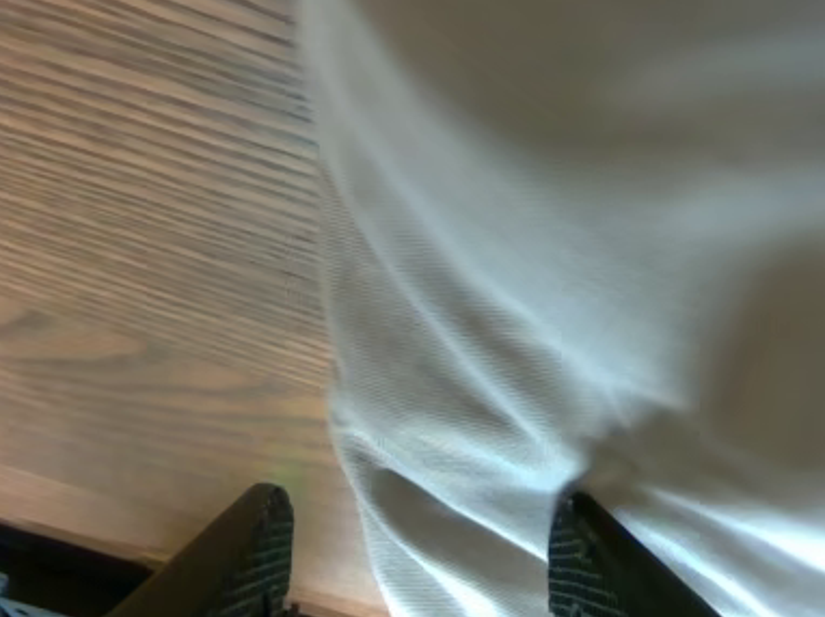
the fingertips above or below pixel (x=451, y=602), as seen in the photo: above
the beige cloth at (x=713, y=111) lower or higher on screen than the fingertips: higher
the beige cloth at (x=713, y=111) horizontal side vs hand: right
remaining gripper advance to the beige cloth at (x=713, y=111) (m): 0.021
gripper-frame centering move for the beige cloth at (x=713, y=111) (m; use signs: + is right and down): 0.039, -0.051
